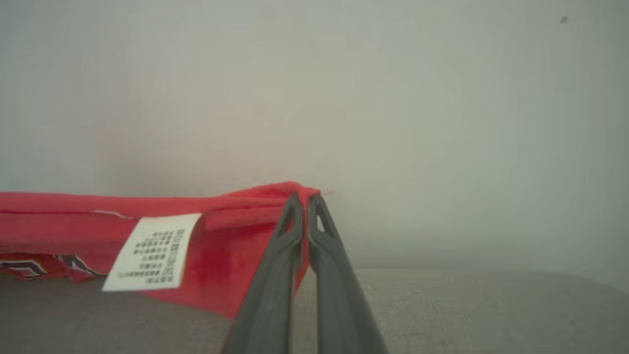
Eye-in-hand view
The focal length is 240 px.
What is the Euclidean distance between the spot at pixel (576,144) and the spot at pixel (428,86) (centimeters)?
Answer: 18.2 cm.
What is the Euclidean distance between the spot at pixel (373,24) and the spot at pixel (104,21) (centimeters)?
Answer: 28.1 cm.
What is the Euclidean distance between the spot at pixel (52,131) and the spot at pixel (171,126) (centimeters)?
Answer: 18.4 cm.
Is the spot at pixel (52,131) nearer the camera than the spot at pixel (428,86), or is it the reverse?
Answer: The spot at pixel (428,86).
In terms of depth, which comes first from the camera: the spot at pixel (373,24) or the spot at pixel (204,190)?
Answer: The spot at pixel (373,24).
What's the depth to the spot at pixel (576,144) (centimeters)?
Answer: 25.5 cm.
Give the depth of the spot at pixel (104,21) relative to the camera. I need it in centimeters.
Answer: 24.3 cm.
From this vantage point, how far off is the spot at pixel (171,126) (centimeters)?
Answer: 29.7 cm.
